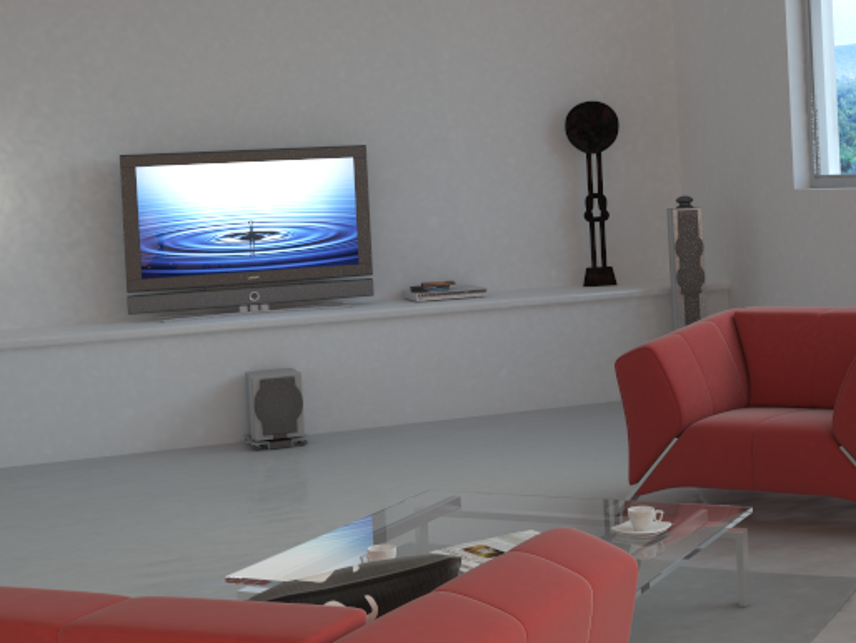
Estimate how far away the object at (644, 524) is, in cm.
431.2
